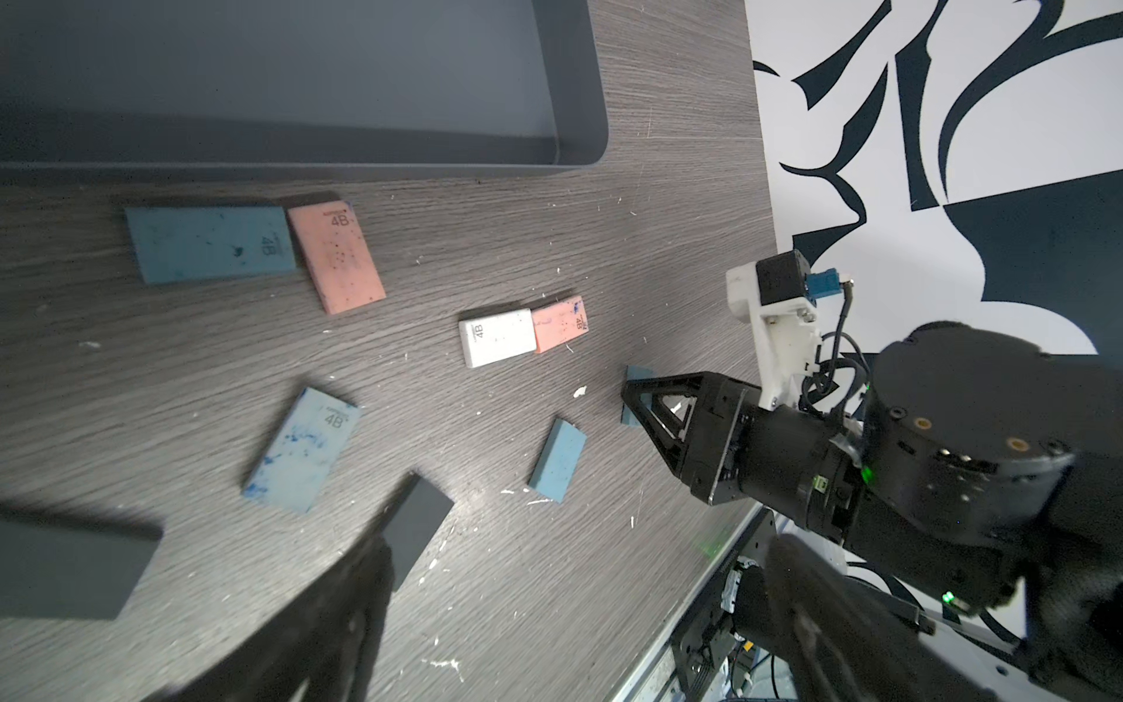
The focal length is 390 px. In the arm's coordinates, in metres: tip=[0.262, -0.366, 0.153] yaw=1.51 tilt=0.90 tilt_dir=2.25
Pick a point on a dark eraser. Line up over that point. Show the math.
Dark eraser: pixel (419, 515)
Where the gripper would land: (386, 465)
Error right in the image ≈ 0.014 m
Error up in the image ≈ -0.024 m
Image right, in the arm's axes = (cos(yaw), sin(yaw)) = (cos(1.51), sin(1.51)) = (0.061, 0.998)
Image up, in the arm's axes = (-sin(yaw), cos(yaw)) = (-0.998, 0.061)
Move = error right × image right + error up × image up = 0.014 × (0.061, 0.998) + (-0.024) × (-0.998, 0.061) = (0.025, 0.013) m
Goal = tip + move = (0.262, -0.366) + (0.025, 0.013) = (0.287, -0.353) m
Length of the move = √(0.025² + 0.013²) = 0.028 m
Already lined up (within 0.02 m)? 0.028 ≥ 0.02, so no
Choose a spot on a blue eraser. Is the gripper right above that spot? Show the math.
Blue eraser: pixel (189, 242)
Where the gripper would land: (386, 465)
Error right in the image ≈ -0.075 m
Error up in the image ≈ 0.087 m
Image right, in the arm's axes = (cos(yaw), sin(yaw)) = (cos(1.51), sin(1.51)) = (0.061, 0.998)
Image up, in the arm's axes = (-sin(yaw), cos(yaw)) = (-0.998, 0.061)
Move = error right × image right + error up × image up = -0.075 × (0.061, 0.998) + 0.087 × (-0.998, 0.061) = (-0.091, -0.070) m
Goal = tip + move = (0.262, -0.366) + (-0.091, -0.070) = (0.171, -0.436) m
Length of the move = √((-0.091)² + (-0.070)²) = 0.115 m
Lined up (within 0.02 m)? 0.115 ≥ 0.02, so no
